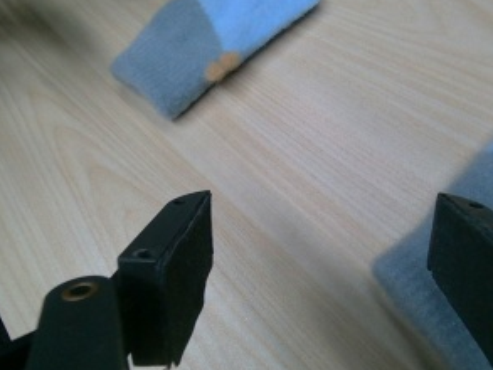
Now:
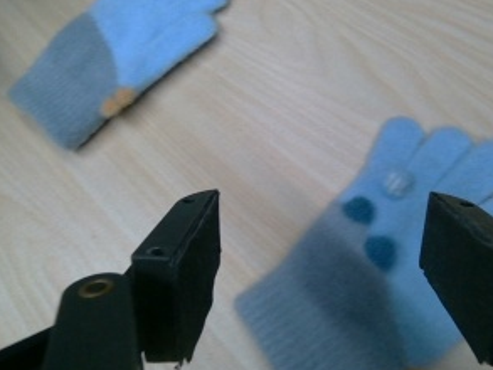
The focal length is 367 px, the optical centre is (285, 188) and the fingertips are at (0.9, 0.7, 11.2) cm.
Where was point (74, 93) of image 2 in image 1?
[178, 60]
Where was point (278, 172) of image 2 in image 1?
[403, 130]
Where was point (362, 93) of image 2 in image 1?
[491, 47]
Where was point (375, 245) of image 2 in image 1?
out of view
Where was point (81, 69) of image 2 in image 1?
[183, 40]
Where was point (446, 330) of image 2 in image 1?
out of view
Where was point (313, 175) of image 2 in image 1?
[445, 131]
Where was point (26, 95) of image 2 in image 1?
[129, 64]
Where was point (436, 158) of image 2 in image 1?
out of view
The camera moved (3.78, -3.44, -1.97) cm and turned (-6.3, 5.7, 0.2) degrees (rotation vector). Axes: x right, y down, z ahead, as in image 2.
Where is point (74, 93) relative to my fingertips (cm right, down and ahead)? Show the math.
Same point in image 1: (178, 60)
Lens distortion: small
With the camera's turn undone = (178, 60) rotated by (6.3, -5.7, -0.2) degrees = (130, 7)
Shift in y = 7 - 93 = -86 px
Pixels from centre = 7 - 188 = -181 px
Depth = (focal length × move down - pixels from centre × move ahead) / shift = (367 × (-3.44) - (-181) × (-1.97)) / (-86) = (-1262.48 - 356.57) / (-86) = -1619.05 / (-86) = 18.8 cm
Right of the camera = (x - centre x) × depth / focal length = (74 - 285) × 18.8 / 367 = -10.8 cm
Down from the camera = (y - centre y) × depth / focal length = (93 - 188) × 18.8 / 367 = -4.9 cm
From the fingertips = (right, down, depth) - fingertips = (-10.8, -4.9, 18.8) - (0.9, 0.7, 11.2) = (-11.7, -5.6, 7.6) cm
If I closed now, would that point be between the fingertips? no
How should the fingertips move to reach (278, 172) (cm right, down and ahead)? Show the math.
Same point in image 1: (403, 130)
Lens distortion: small
With the camera's turn undone = (403, 130) rotated by (6.3, -5.7, -0.2) degrees = (366, 89)
Shift in x = 366 - 278 = 88 px
Pixels from centre = 366 - 285 = 81 px
Depth = (focal length × move right - pixels from centre × move ahead) / shift = (367 × 3.78 - 81 × (-1.97)) / 88 = (1387.26 - (-159.57)) / 88 = 1546.83 / 88 = 17.6 cm
Right of the camera = (x - centre x) × depth / focal length = (278 - 285) × 17.6 / 367 = -0.3 cm
Down from the camera = (y - centre y) × depth / focal length = (172 - 188) × 17.6 / 367 = -0.8 cm
From the fingertips = (right, down, depth) - fingertips = (-0.3, -0.8, 17.6) - (0.9, 0.7, 11.2) = (-1.2, -1.5, 6.4) cm
If I closed now, would that point be between the fingertips? no
